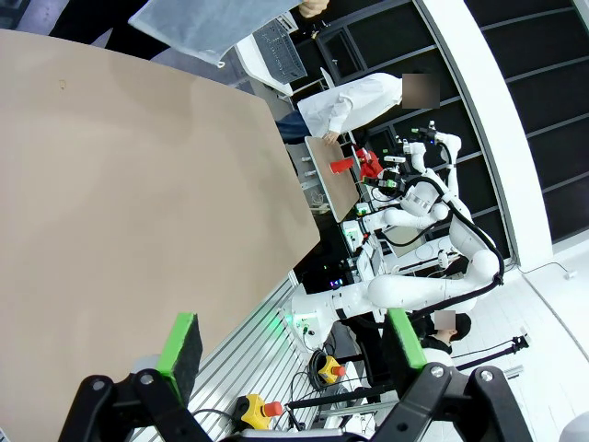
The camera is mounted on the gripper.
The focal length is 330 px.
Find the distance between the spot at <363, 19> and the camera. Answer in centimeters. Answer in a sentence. The camera is separated from the spot at <363, 19> by 384.0cm.
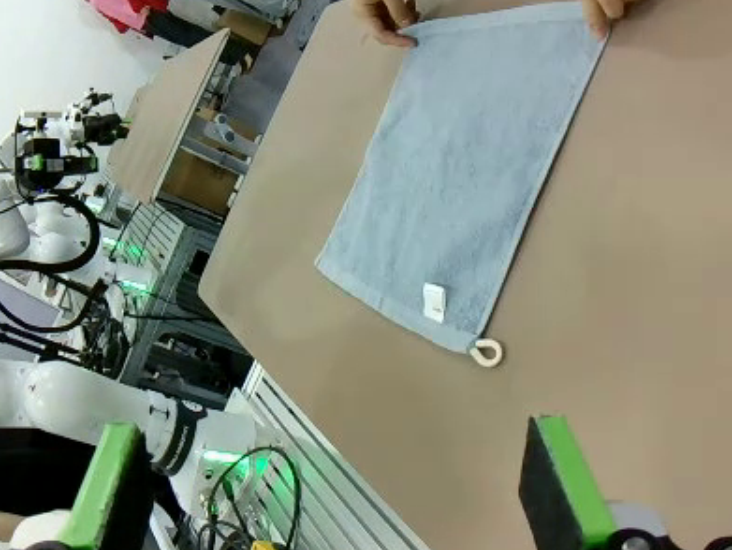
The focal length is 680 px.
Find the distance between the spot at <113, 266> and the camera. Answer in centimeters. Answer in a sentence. The camera is separated from the spot at <113, 266> by 208.4cm.
